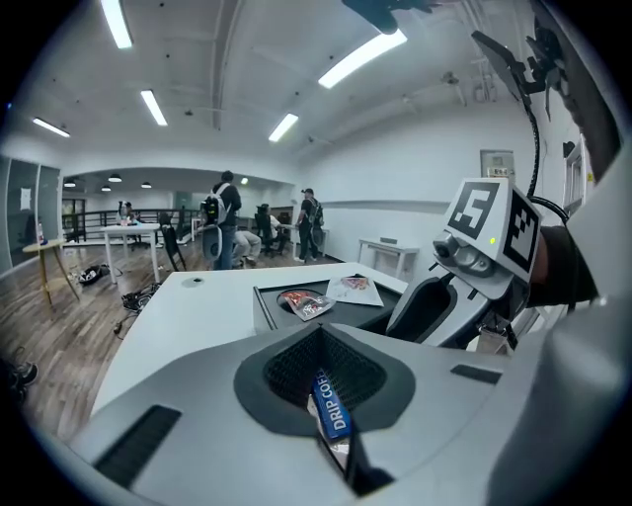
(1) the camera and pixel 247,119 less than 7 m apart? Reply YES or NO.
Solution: YES
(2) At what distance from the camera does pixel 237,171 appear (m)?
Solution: 3.57
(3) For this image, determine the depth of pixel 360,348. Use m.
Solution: 0.07
